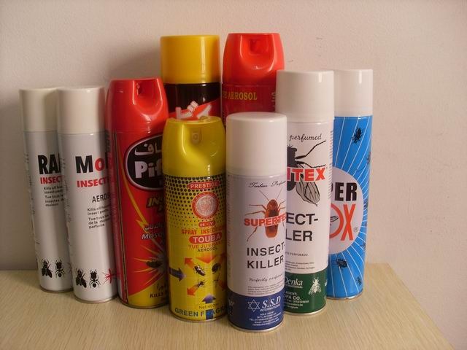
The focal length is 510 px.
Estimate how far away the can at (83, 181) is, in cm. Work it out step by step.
Edge pixels: (79, 87), (94, 303)
Actual span ≈ 26.6 cm
Span in the image = √((94 - 79)² + (303 - 87)²) = 217 px
Distance from the camera = focal length · actual span / span in the image = 510 · 26.6 / 217 = 62.5 cm
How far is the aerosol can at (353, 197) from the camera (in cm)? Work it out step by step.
Edge pixels: (354, 68), (346, 298)
Actual span ≈ 28.3 cm
Span in the image = √((354 - 346)² + (298 - 68)²) = 230 px
Distance from the camera = focal length · actual span / span in the image = 510 · 28.3 / 230 = 62.8 cm
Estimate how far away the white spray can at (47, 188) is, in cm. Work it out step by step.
Edge pixels: (37, 88), (54, 291)
Actual span ≈ 26.5 cm
Span in the image = √((54 - 37)² + (291 - 88)²) = 204 px
Distance from the camera = focal length · actual span / span in the image = 510 · 26.5 / 204 = 66.2 cm
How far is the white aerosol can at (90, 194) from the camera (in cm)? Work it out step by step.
Edge pixels: (79, 86), (93, 302)
Actual span ≈ 26.7 cm
Span in the image = √((93 - 79)² + (302 - 86)²) = 216 px
Distance from the camera = focal length · actual span / span in the image = 510 · 26.7 / 216 = 63.0 cm
